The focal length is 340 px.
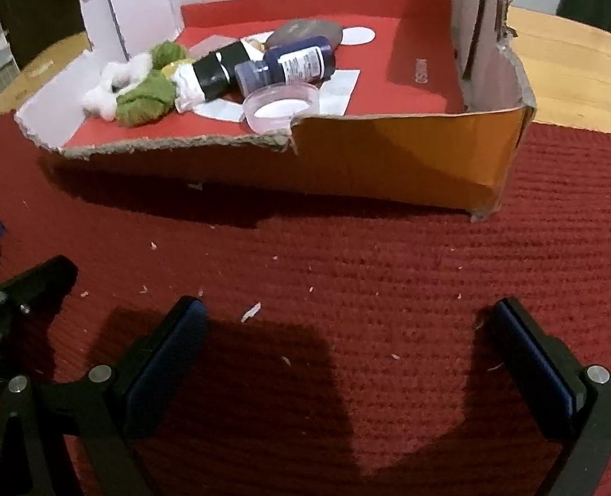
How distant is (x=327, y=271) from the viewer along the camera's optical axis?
0.413 ft

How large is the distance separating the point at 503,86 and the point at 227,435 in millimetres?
175

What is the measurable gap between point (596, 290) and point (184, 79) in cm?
24.1

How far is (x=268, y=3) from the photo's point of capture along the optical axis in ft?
0.81

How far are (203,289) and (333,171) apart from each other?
0.07m

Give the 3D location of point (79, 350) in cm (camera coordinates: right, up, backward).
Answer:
(-9.8, -4.7, -12.0)

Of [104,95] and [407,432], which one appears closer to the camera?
[407,432]

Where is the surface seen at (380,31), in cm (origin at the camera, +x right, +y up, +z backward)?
(5.6, 16.9, -22.5)

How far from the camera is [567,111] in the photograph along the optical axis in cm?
16.5

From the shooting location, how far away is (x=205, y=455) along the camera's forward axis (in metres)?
0.10

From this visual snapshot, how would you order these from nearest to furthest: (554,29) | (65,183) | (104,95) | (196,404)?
(196,404), (65,183), (104,95), (554,29)

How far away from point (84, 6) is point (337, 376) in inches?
11.26

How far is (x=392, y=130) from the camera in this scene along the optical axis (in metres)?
0.09

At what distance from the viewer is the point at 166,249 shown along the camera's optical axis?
0.463 feet

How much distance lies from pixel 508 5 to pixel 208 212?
0.17 metres

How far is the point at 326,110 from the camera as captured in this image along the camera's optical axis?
0.17 m

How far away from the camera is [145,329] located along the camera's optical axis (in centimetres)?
12.2

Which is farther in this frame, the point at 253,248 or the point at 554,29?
the point at 554,29

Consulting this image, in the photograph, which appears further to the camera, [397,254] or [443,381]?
[397,254]

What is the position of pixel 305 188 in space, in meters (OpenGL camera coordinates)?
(0.000, 0.023, -0.134)

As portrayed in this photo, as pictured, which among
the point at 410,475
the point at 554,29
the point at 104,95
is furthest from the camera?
the point at 554,29

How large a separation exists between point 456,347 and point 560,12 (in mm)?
1459

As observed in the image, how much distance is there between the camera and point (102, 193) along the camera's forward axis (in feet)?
0.55
